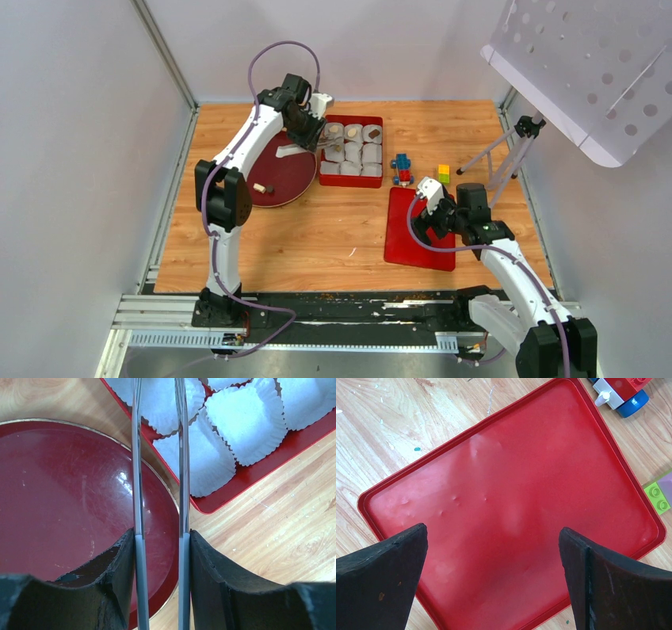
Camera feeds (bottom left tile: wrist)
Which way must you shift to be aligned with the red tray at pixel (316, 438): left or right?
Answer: right
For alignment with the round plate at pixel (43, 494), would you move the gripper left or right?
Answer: left
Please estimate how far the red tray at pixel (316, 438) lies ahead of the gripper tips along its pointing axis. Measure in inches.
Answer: 4.0in
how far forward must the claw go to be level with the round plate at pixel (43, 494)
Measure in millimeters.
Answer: 96mm
